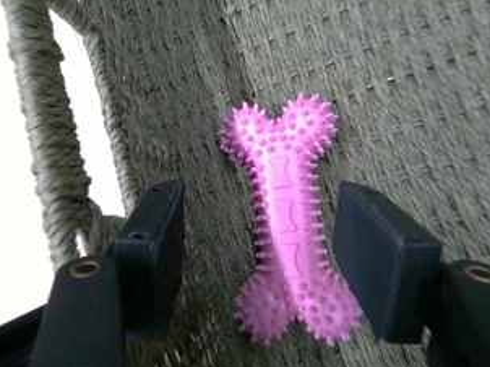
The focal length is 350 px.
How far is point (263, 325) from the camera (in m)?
0.158
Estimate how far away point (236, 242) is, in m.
0.193
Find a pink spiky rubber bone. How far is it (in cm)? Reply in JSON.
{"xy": [296, 289], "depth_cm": 15.7}
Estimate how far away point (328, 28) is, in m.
0.196
